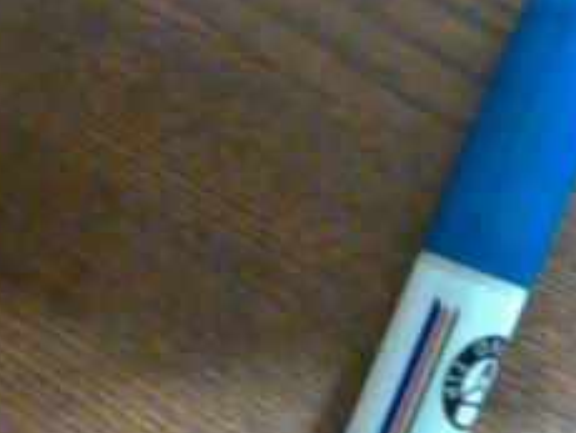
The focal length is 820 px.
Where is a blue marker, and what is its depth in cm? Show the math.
Location: (514, 178)
Edges: (391, 324), (498, 368)
Size in the image = √((498 - 391)² + (368 - 324)²) = 116 px
True size ≈ 1.4 cm
Distance = focal length × true size / size in the image = 820 × 1.4 / 116 = 9.9 cm
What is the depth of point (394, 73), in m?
0.121
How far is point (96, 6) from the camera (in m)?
0.135
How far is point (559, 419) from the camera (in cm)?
11.4
